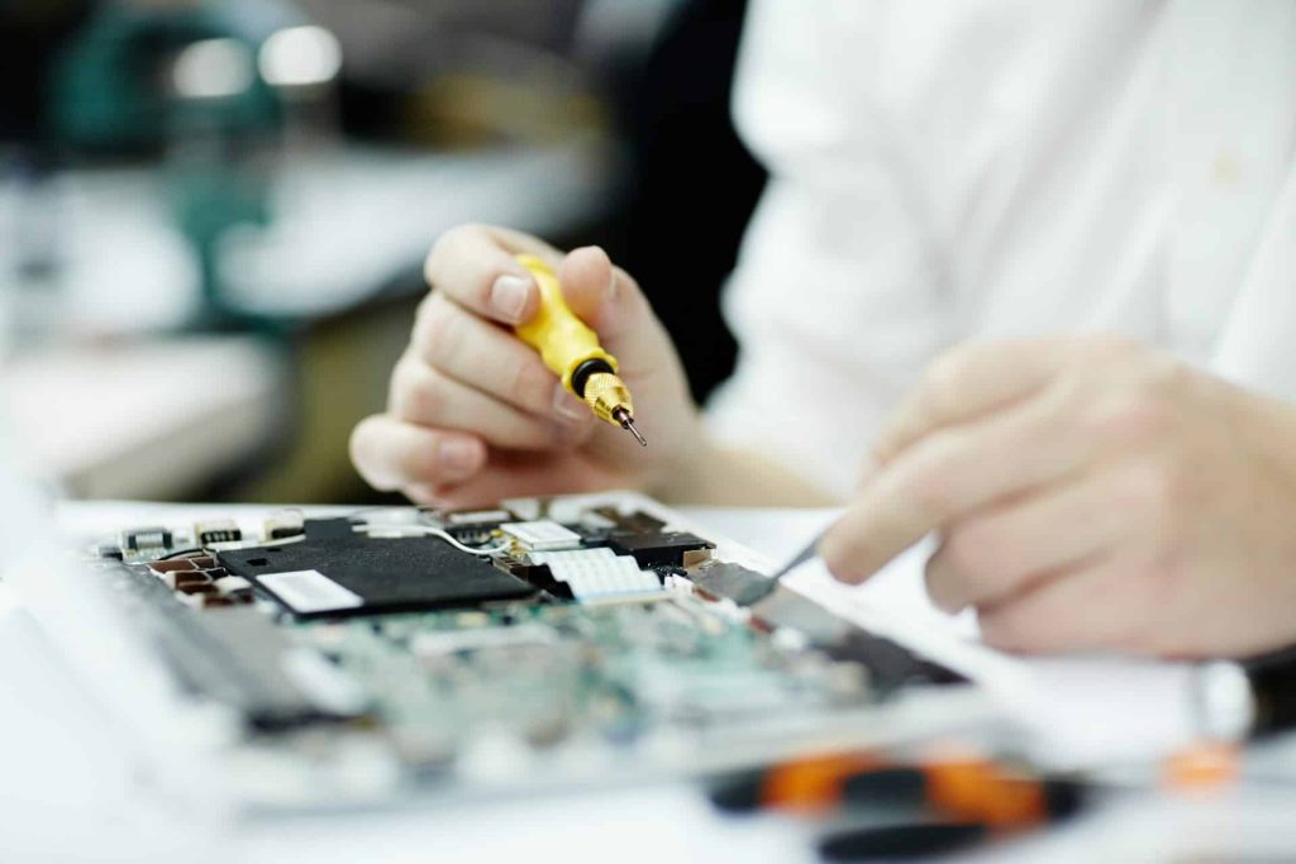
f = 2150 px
<question>Ranking the point at (1178, 659) and the yellow-handled tool by distance from the camera, which comes out farther? Format: JSON</question>
<answer>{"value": "yellow-handled tool"}</answer>
<question>is the point at (943, 52) closer than 1000 millimeters to the camera
Format: JSON</question>
<answer>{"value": true}</answer>
<question>Quick one: depth of the point at (1157, 481), in millimeters? Roughly is fine. Format: JSON</question>
<answer>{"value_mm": 420}</answer>
<question>How far does the point at (585, 729) lie from the point of view of this shot, in millimeters? Roughly is fine. Format: JSON</question>
<answer>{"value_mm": 366}</answer>
<question>Estimate the true distance between the yellow-handled tool seen at (576, 353) and the point at (1178, 659). Report lengths in millimeters. Roughly is fine. Format: JSON</question>
<answer>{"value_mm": 167}</answer>
<question>Taking depth into account, what's the distance between the point at (943, 52) and the point at (1157, 481), in millimeters? Roughly is fine. Format: JSON</question>
<answer>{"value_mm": 328}</answer>
